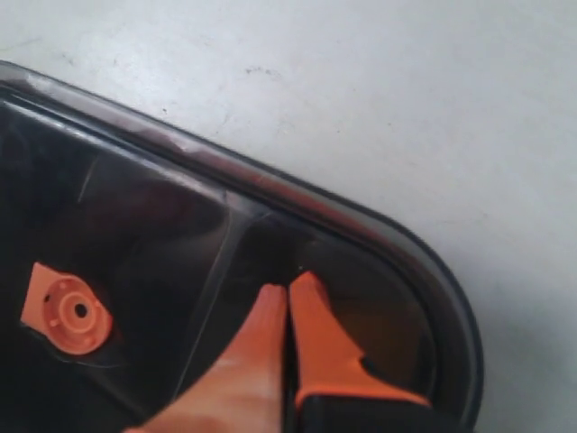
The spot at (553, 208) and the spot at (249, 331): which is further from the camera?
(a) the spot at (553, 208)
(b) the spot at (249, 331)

(a)

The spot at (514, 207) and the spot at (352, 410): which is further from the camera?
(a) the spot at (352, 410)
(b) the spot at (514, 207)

(b)

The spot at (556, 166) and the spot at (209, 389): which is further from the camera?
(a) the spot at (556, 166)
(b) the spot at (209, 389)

(a)

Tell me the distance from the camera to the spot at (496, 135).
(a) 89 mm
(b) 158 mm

(b)

